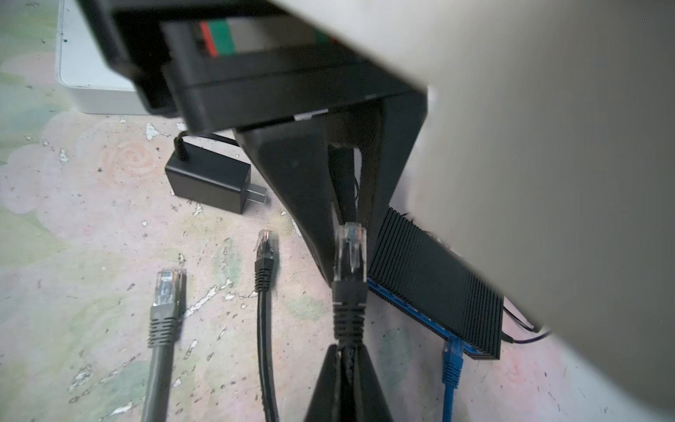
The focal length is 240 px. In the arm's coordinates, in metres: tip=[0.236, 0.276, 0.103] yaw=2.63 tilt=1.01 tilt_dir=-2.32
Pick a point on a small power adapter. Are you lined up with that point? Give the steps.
Small power adapter: at (209, 178)
Going straight down, the gripper lands at: (294, 358)
Error right in the picture ≈ -0.075 m
Error up in the picture ≈ 0.101 m
Picture right, in the arm's axes = (cos(yaw), sin(yaw)) = (cos(2.63), sin(2.63)) = (-0.872, 0.490)
Picture up, in the arm's axes = (-sin(yaw), cos(yaw)) = (-0.490, -0.872)
Move = error right · picture right + error up · picture up = -0.075 · (-0.872, 0.490) + 0.101 · (-0.490, -0.872) = (0.016, -0.125) m
New position = tip + move = (0.236, 0.276) + (0.016, -0.125) = (0.252, 0.151) m
Length of the move = √(0.016² + (-0.125)²) = 0.126 m
Lined up (within 0.02 m)? 0.126 ≥ 0.02, so no
